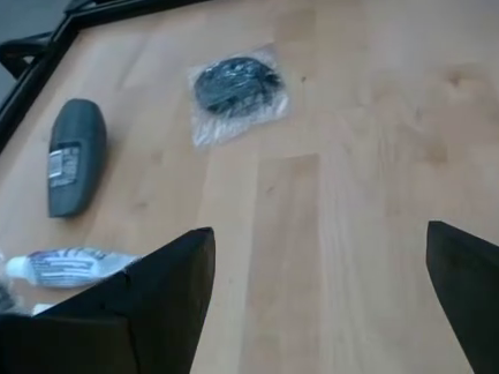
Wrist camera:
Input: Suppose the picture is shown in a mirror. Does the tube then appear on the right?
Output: Yes
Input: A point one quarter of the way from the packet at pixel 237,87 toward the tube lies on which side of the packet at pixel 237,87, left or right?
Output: Left
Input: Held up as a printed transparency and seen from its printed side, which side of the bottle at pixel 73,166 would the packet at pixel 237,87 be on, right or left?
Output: Right
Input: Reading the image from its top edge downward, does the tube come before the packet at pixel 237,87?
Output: No
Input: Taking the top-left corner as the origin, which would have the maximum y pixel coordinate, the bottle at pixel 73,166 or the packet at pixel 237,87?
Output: The bottle
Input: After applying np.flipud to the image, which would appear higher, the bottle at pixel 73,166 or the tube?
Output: The tube
